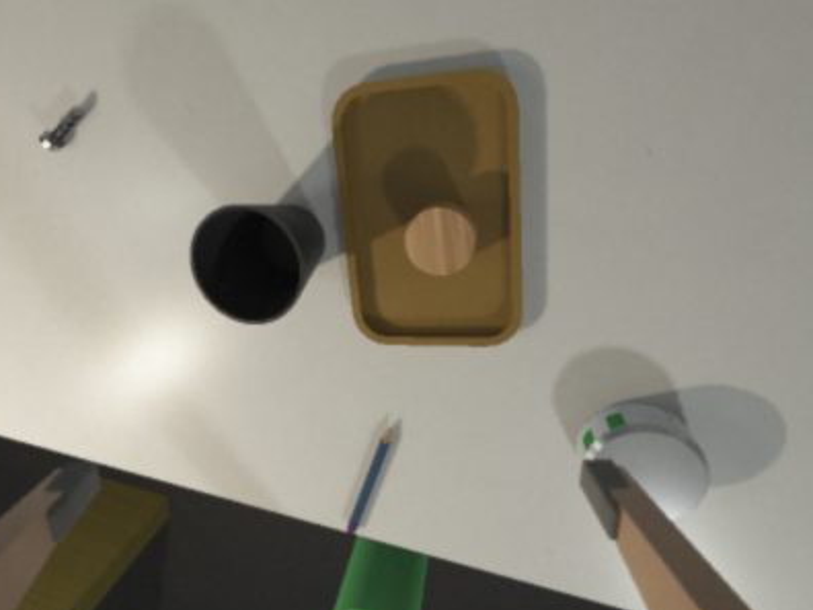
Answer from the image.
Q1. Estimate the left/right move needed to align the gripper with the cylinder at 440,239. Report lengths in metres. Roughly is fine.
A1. 0.06 metres to the right

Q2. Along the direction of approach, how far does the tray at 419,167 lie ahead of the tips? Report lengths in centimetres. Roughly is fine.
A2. 27 centimetres

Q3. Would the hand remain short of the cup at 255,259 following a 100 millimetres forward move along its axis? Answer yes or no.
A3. yes

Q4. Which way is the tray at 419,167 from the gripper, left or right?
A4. right

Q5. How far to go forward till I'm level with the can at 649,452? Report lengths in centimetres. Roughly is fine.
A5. 20 centimetres

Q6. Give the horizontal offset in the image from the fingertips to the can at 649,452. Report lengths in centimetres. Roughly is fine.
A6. 21 centimetres to the right

